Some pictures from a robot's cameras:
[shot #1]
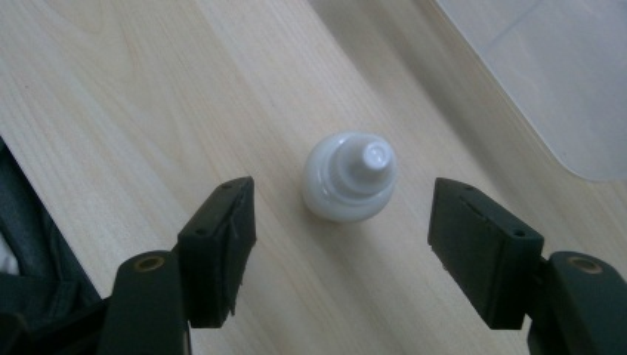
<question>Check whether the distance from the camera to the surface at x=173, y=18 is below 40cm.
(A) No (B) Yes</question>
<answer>(B) Yes</answer>
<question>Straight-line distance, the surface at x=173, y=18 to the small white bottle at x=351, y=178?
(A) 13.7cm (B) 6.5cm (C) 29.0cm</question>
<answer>(A) 13.7cm</answer>
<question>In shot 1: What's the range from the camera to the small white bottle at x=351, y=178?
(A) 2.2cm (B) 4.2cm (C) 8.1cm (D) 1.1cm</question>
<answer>(C) 8.1cm</answer>
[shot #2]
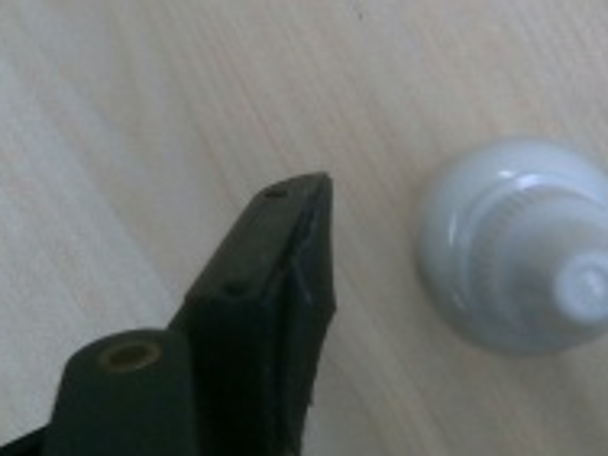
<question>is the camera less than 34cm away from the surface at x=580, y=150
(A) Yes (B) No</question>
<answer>(A) Yes</answer>
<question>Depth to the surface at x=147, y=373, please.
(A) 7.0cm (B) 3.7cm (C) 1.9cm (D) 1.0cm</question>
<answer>(A) 7.0cm</answer>
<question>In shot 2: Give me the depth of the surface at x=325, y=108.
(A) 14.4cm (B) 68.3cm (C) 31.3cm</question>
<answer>(A) 14.4cm</answer>
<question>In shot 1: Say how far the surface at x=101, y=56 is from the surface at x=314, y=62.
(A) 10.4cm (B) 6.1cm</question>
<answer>(A) 10.4cm</answer>
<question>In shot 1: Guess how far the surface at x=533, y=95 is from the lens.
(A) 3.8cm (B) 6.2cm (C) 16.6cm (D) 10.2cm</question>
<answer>(C) 16.6cm</answer>
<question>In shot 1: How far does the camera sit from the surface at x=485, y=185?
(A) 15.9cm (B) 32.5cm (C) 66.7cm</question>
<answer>(A) 15.9cm</answer>
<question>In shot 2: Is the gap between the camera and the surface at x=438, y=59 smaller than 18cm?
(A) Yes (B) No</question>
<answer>(A) Yes</answer>
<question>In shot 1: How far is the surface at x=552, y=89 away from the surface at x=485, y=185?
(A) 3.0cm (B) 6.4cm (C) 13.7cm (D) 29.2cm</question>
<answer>(B) 6.4cm</answer>
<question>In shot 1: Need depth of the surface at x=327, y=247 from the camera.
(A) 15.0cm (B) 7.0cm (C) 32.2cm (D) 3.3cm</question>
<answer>(A) 15.0cm</answer>
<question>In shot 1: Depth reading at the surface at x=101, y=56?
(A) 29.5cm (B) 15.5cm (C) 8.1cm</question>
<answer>(B) 15.5cm</answer>
